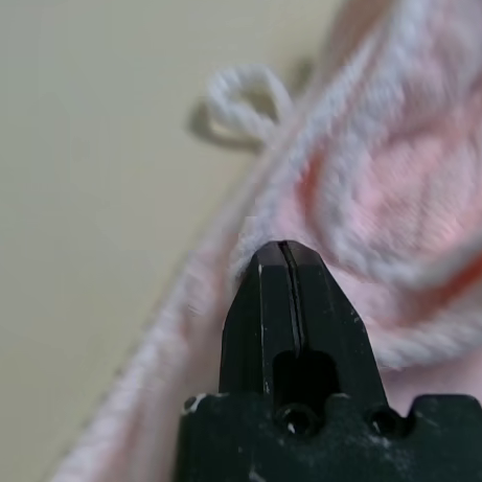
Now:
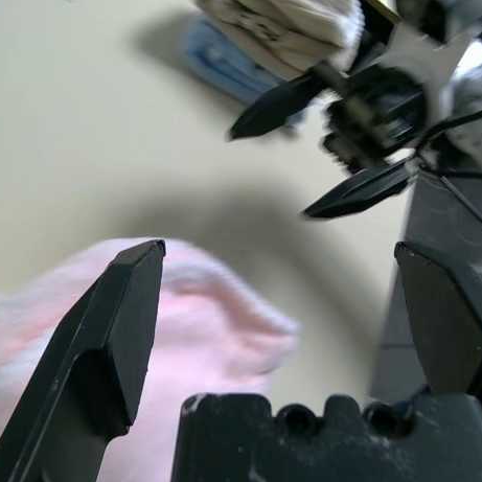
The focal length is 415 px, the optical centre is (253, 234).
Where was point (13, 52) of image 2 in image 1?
out of view
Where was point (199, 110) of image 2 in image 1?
out of view
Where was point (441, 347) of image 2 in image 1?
on the gripper
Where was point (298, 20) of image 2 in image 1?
out of view
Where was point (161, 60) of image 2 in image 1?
out of view
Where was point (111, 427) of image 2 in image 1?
on the gripper
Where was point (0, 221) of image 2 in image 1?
[223, 14]
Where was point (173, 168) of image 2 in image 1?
out of view
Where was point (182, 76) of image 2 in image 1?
out of view
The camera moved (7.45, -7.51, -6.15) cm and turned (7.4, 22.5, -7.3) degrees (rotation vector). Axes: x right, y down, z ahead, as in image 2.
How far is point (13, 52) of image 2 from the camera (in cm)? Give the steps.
In image 1: out of view, so can't triangulate
Depth ~ 32.0 cm
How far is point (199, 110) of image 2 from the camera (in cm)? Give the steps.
In image 1: out of view, so can't triangulate
Depth ~ 39.2 cm
